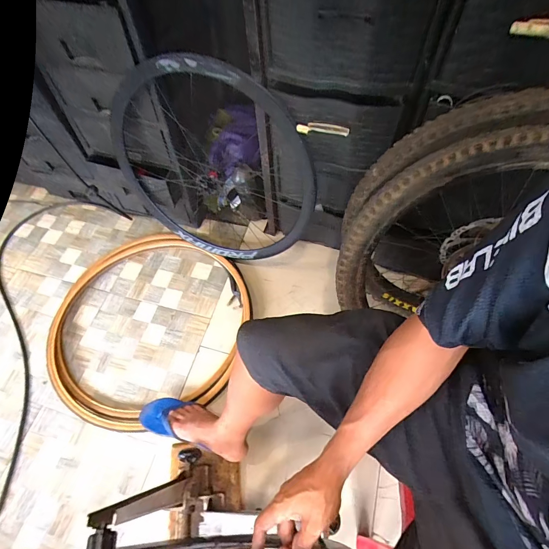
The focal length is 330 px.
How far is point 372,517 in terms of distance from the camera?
84.1 centimetres

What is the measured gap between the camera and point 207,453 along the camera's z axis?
0.87 metres

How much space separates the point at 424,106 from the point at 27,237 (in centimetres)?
146.4

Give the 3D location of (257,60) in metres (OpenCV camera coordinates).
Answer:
(-0.038, -0.485, 0.749)

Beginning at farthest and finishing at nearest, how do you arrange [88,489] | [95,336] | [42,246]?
[42,246]
[95,336]
[88,489]

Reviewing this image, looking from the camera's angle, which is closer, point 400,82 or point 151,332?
point 400,82

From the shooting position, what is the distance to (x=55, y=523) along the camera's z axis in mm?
857

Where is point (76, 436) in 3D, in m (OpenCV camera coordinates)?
(-0.576, 0.470, 0.960)

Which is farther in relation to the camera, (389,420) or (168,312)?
(168,312)

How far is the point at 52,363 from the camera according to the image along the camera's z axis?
106.1 centimetres

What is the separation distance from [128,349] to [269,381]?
2.344 ft

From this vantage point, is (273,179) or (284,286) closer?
(273,179)

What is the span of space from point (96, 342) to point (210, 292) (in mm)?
407

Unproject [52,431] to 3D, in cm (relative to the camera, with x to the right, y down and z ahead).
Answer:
(-65.2, 46.3, 97.0)

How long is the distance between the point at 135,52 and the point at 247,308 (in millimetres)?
758

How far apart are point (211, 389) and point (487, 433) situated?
2.498 feet

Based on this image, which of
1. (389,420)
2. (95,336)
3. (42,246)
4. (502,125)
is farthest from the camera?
(42,246)

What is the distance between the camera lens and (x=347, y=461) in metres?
0.42

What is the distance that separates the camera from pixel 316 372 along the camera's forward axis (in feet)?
1.68

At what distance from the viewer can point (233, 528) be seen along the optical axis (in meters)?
0.72

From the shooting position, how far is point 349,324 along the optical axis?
531 millimetres

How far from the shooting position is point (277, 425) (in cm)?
94.7

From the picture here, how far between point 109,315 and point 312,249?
2.489 ft
